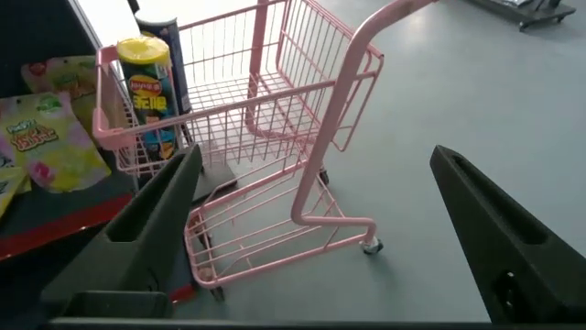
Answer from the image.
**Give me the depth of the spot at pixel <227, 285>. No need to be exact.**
100cm.

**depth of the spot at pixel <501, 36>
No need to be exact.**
217cm.

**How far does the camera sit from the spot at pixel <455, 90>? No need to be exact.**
173cm.

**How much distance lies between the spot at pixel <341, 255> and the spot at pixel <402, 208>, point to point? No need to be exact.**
33cm.

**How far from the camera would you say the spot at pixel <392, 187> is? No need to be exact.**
126cm.

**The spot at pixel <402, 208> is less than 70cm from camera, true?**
Nope.

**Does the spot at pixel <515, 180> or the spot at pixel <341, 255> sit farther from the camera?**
The spot at pixel <515, 180>.

